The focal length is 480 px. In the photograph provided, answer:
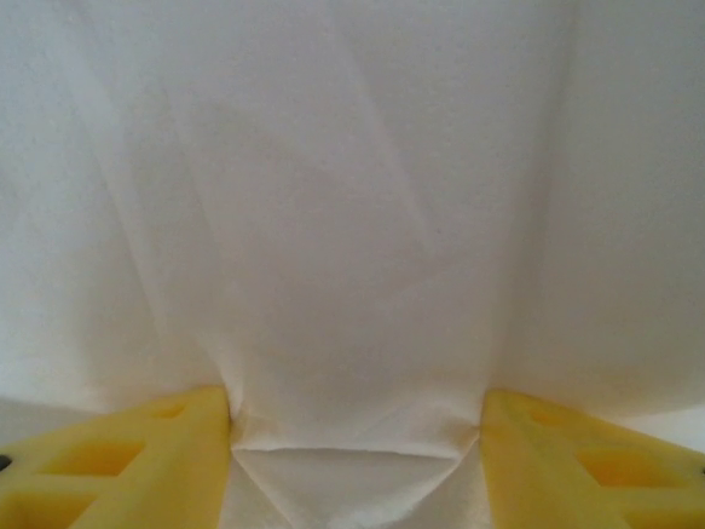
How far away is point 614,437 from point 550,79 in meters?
0.055

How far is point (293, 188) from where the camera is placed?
0.072m

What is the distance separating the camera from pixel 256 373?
0.088 m

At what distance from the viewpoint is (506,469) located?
7.9 centimetres

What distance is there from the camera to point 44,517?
6.0 cm

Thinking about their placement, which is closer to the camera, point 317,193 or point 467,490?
point 317,193

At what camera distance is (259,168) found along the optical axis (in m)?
0.072

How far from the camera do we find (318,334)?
83 millimetres

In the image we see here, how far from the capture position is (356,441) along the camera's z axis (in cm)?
9.5

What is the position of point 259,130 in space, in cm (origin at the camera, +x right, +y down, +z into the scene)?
(-1.4, -2.0, 7.1)

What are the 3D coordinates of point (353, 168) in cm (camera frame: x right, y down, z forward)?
(0.0, -1.4, 7.1)

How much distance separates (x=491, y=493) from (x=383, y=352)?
0.035 metres

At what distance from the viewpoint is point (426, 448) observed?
95 millimetres

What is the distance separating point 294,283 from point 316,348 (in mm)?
13

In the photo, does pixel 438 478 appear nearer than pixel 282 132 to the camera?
No

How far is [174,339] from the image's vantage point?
8.7cm

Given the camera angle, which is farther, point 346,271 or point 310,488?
point 310,488

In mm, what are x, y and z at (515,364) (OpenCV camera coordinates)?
(30, 18, 85)

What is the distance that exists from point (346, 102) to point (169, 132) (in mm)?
28

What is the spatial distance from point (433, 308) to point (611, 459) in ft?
0.115

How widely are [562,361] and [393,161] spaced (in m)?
0.046
